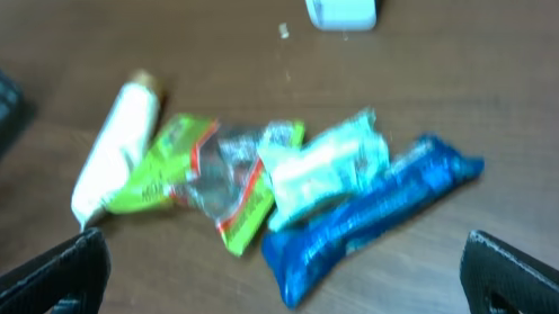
[request] If you stood facing the lens, would the blue wrapper at 302,251 be on your right compared to the white tube at 120,149?
[reply] no
[request] Sweeping your gaze from the left side of the picture, which of the white tube at 120,149 or the blue wrapper at 302,251 would you notice later?
[reply] the blue wrapper
[request] In a coordinate system for this image where y increases upward, would the blue wrapper at 302,251 get a higher y value than the white tube at 120,149?
[reply] no
